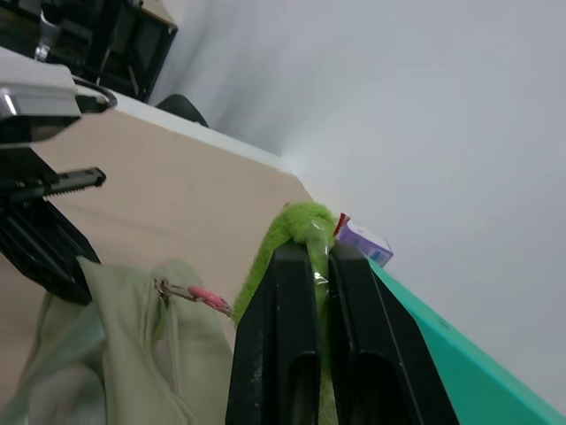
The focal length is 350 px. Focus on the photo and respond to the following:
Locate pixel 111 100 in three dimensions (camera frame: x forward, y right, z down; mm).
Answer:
(225, -110, -73)

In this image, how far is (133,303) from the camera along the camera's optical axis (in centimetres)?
17.0

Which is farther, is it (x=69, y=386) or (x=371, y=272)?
(x=69, y=386)

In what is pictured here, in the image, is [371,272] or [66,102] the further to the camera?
[66,102]

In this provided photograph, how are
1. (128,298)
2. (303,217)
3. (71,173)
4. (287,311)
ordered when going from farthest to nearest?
(71,173)
(128,298)
(303,217)
(287,311)

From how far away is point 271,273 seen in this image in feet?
0.25

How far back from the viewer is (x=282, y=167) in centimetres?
97.0

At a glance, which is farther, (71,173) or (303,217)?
(71,173)

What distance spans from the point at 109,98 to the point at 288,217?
188 mm

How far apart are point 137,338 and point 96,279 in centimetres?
3.6

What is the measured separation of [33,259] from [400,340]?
0.642 feet

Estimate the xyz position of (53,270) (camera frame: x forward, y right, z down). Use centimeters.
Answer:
(18.5, -12.2, 3.1)

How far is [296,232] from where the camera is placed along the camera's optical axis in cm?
8.7

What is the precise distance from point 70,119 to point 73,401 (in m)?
0.15

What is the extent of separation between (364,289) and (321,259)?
0.050 feet

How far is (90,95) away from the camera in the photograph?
0.649 feet

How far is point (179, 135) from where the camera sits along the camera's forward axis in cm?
75.4

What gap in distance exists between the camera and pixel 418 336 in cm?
6.4

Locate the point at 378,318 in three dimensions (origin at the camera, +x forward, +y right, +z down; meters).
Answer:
(0.065, 0.018, 0.020)

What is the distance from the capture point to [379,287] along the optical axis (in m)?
0.07

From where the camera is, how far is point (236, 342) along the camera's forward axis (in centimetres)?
6.3

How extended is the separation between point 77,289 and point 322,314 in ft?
0.54

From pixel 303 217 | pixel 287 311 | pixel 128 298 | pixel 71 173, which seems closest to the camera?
pixel 287 311
